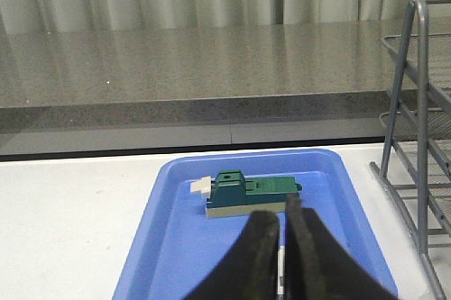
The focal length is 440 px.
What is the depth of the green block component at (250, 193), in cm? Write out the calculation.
True size ≈ 9.6 cm
Opposite edges: (210, 193), (287, 193)
Size in the image = 287 - 210 = 77 px
Depth = focal length · true size / size in the image = 440 · 9.6 / 77 = 54.9 cm
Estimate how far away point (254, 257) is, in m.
0.092
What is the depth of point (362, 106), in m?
0.724
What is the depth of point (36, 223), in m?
0.573
